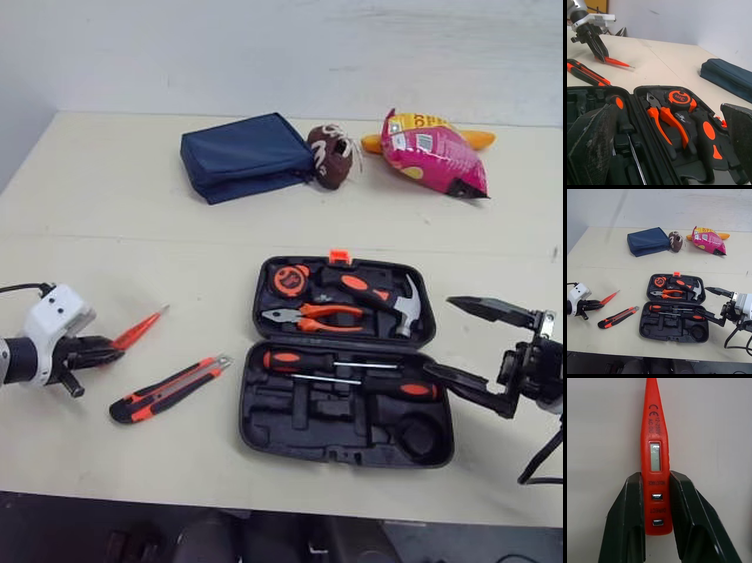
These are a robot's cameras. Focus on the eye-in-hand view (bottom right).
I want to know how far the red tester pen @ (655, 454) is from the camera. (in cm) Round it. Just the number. 9
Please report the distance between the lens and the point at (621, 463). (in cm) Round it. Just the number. 10
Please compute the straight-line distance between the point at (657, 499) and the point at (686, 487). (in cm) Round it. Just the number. 2
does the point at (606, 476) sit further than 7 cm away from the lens yep
